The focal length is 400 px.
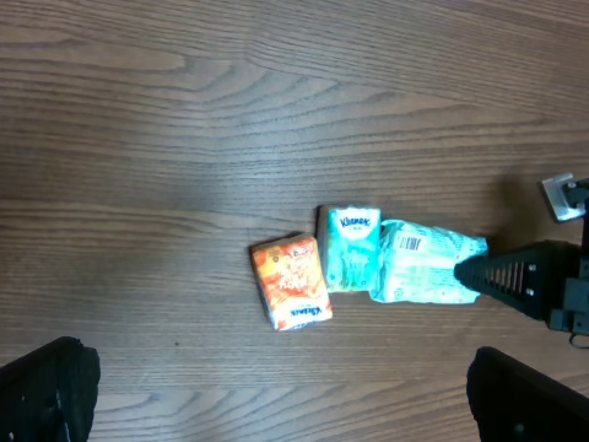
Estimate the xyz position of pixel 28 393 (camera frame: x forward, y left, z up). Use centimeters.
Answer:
(7.3, 5.0, -3.3)

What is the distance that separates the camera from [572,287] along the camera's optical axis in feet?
1.044

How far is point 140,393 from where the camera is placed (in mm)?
336

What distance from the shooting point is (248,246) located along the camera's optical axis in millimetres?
345

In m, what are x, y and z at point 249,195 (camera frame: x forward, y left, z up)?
(0.338, 0.038, 0.021)

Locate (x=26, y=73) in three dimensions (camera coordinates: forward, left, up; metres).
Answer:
(0.278, 0.193, 0.107)

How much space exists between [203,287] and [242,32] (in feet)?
0.697

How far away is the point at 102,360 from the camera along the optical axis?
1.060 ft

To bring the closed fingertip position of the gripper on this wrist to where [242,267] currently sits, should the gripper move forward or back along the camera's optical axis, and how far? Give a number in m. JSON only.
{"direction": "forward", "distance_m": 0.251}

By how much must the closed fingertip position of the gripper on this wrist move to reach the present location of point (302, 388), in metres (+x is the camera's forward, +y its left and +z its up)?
(0.285, -0.012, -0.126)

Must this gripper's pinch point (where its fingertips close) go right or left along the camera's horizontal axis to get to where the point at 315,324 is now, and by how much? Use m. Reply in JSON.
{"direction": "right", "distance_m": 0.024}

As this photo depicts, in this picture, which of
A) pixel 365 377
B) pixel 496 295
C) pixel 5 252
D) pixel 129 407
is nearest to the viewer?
pixel 5 252

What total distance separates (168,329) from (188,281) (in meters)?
0.045

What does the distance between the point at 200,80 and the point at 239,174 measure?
0.081 metres

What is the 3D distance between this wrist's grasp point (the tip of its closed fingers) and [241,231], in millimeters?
250

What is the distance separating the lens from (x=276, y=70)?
330 millimetres

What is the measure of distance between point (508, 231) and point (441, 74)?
0.586 ft

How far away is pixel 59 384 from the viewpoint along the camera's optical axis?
0.083 m

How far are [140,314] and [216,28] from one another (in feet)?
0.786

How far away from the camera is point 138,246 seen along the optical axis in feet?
1.043

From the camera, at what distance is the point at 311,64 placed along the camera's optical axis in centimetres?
33.8

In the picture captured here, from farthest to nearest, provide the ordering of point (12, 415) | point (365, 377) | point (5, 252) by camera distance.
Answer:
point (365, 377) > point (5, 252) > point (12, 415)

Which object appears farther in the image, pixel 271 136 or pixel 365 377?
pixel 365 377

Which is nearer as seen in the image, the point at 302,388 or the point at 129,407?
the point at 129,407

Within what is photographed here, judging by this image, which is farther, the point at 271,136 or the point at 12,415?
the point at 271,136

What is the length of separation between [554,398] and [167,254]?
0.297m

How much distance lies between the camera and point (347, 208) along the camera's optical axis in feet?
1.115
